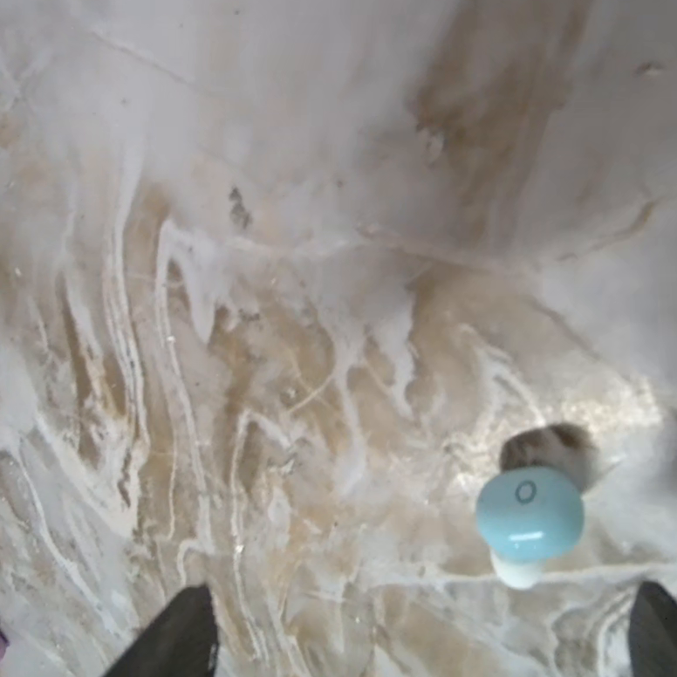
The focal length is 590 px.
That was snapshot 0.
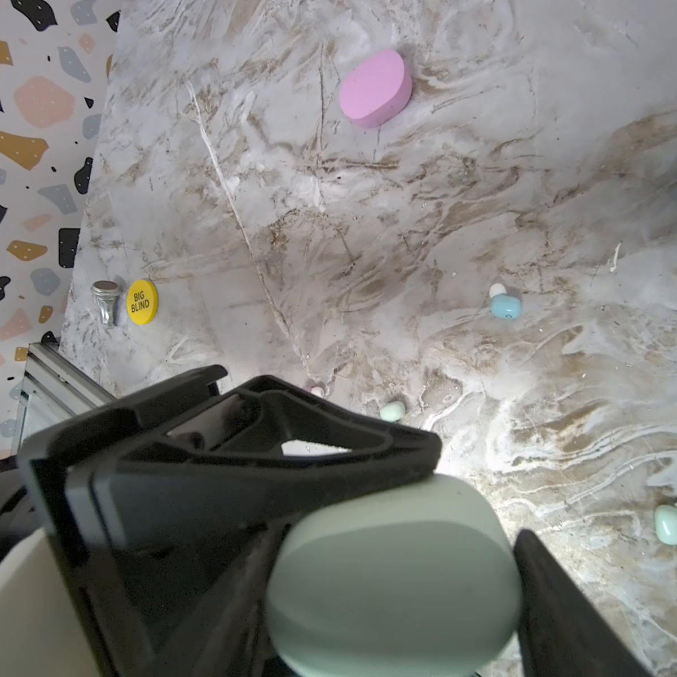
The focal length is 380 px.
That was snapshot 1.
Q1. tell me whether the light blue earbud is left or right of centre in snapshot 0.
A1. right

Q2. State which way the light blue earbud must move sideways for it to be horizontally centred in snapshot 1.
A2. left

